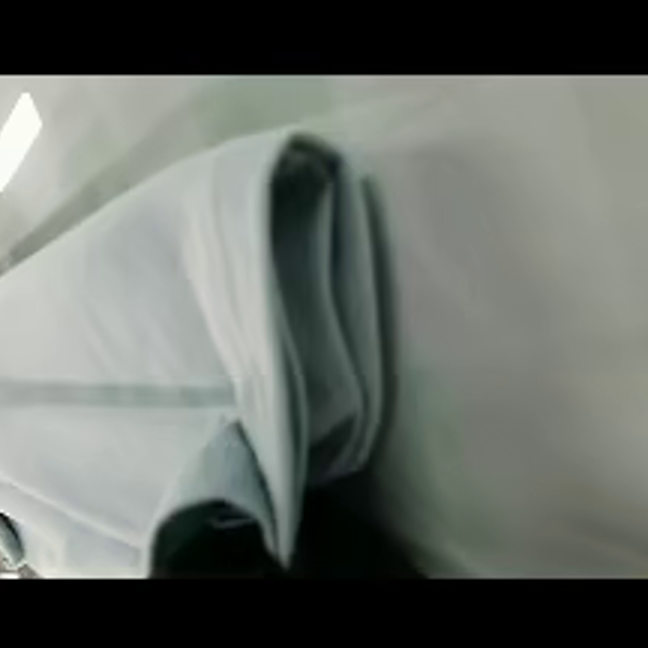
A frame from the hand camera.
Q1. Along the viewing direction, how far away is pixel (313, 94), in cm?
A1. Around 13.1 cm

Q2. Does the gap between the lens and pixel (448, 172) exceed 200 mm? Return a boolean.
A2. False

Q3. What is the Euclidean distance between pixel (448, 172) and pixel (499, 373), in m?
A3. Around 0.037 m

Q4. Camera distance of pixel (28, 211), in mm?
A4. Around 256 mm

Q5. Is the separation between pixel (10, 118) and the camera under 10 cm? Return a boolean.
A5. False

